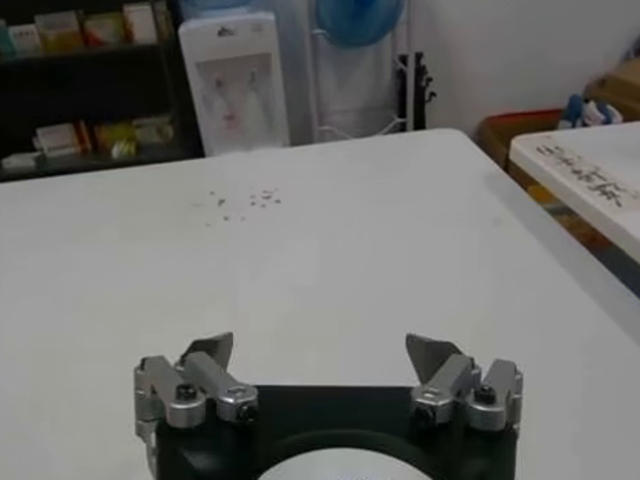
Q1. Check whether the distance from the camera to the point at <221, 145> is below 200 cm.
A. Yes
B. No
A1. A

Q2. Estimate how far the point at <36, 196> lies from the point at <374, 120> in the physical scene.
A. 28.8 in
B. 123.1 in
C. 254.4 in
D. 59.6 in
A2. D

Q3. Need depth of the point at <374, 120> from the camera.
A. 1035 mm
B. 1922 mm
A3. B

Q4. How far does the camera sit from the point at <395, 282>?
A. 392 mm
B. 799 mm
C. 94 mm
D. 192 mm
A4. A

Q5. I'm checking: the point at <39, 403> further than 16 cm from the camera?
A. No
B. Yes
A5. B

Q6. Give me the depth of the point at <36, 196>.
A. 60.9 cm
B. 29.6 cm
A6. A

